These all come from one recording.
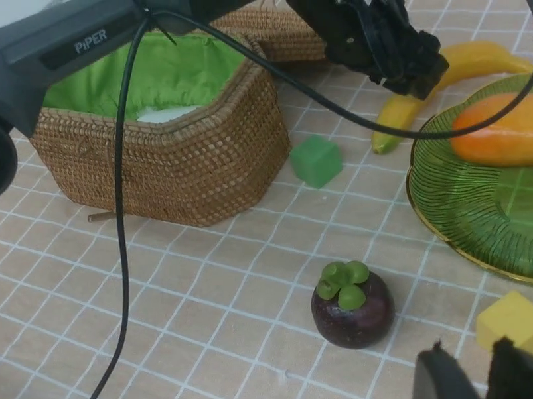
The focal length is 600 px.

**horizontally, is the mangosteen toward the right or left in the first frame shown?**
right

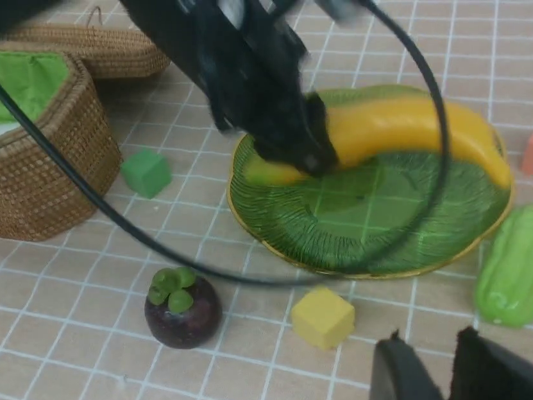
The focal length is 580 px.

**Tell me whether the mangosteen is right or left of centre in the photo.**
left

